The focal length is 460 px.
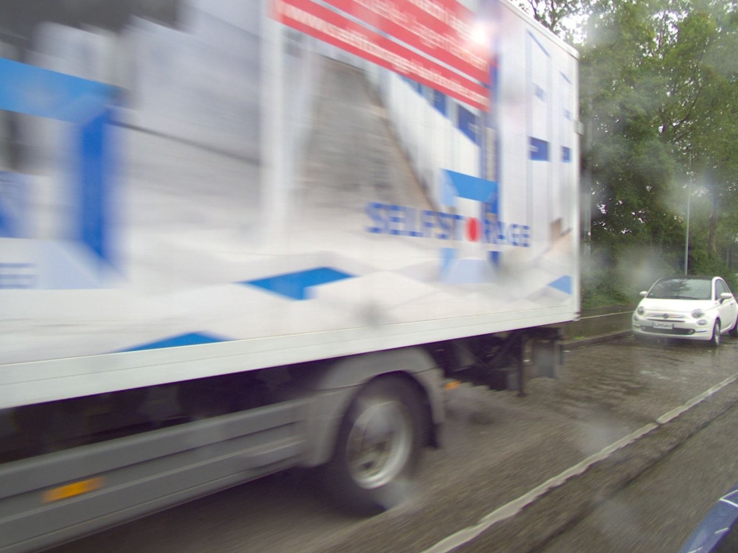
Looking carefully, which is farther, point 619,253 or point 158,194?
point 619,253

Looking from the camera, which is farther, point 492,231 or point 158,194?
point 492,231

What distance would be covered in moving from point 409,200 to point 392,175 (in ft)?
0.72

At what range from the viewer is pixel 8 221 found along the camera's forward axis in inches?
63.2

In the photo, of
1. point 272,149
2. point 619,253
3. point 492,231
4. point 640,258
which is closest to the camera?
point 272,149

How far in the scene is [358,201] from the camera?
2762 millimetres

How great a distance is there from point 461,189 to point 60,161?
2501mm

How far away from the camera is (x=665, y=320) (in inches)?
406

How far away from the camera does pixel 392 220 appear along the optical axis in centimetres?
294

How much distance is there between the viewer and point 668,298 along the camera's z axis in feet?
35.3

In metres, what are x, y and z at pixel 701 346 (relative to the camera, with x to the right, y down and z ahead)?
(7.07, 1.42, 9.94)

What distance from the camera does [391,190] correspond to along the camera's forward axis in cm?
292

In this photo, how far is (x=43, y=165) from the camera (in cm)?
168

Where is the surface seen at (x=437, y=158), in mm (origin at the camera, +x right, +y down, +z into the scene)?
(478, -795, 3218)

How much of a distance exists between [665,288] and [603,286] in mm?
8327

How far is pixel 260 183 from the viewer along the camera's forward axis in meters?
2.29

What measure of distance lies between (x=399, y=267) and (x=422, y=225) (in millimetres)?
373

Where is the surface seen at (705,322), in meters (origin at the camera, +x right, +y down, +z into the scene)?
(7.10, 0.93, 9.88)

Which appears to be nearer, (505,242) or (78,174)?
(78,174)

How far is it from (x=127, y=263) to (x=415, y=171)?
1.86m

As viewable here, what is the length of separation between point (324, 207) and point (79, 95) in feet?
4.06

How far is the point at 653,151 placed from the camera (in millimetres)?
18415

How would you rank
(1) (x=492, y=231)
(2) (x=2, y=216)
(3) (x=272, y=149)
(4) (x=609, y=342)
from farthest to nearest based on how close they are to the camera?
(4) (x=609, y=342)
(1) (x=492, y=231)
(3) (x=272, y=149)
(2) (x=2, y=216)
